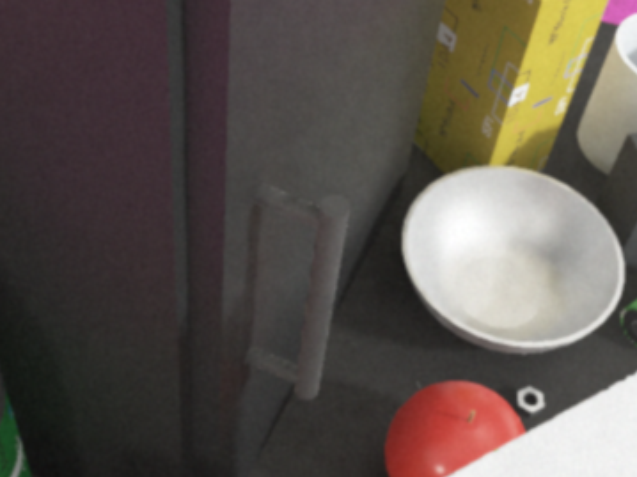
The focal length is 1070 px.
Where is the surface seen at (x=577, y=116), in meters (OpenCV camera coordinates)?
(0.205, -0.097, 0.836)

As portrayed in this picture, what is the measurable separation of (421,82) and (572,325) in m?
0.186

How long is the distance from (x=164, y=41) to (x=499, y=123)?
42.8cm

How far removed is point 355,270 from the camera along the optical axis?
0.706 meters

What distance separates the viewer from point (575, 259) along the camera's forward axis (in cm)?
72.0

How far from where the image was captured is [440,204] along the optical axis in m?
0.722

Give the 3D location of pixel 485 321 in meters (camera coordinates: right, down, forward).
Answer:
(0.111, 0.055, 0.702)

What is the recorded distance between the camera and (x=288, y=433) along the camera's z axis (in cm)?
64.5

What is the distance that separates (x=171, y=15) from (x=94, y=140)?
2.74 inches

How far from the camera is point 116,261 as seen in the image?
0.407 meters

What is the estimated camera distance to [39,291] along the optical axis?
0.450 metres

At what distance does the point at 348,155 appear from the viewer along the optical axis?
53.7 centimetres

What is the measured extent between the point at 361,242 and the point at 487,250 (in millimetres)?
107

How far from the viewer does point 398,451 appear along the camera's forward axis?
0.584m
